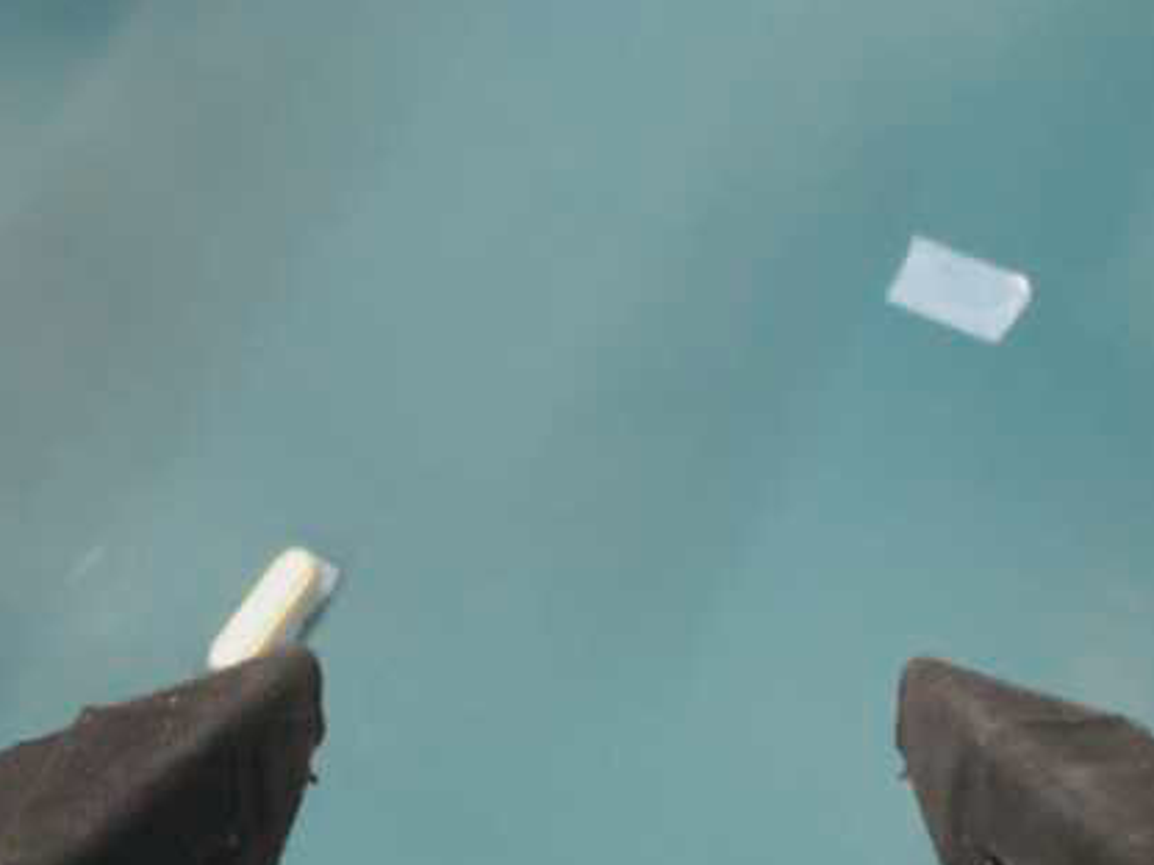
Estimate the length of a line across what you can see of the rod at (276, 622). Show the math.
Physical size ≈ 1.4 cm
Edge pixels: (241, 597), (307, 643)
Size in pixels = √((307 - 241)² + (643 - 597)²) = 80 px
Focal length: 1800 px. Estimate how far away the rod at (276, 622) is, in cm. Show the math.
Distance = focal length × physical size / size in pixels = 1800 × 1.4 / 80 = 31.5 cm
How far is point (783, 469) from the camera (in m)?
0.350
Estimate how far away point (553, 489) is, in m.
0.336
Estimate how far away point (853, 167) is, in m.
0.379
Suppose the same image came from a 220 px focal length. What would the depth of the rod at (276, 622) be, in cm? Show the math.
Distance = focal length × physical size / size in pixels = 220 × 1.4 / 80 = 3.9 cm
